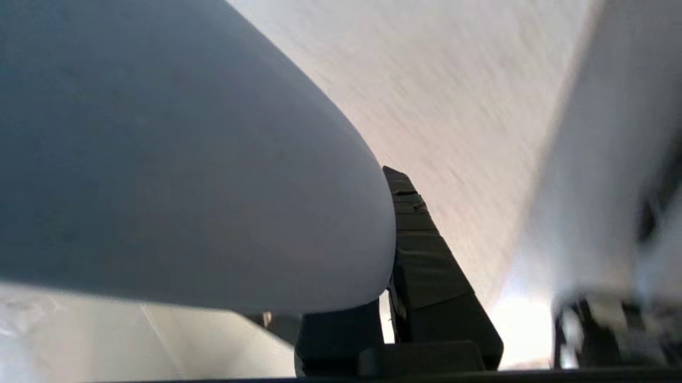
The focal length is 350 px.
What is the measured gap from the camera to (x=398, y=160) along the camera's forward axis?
9.11 inches

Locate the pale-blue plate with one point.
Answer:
(176, 160)
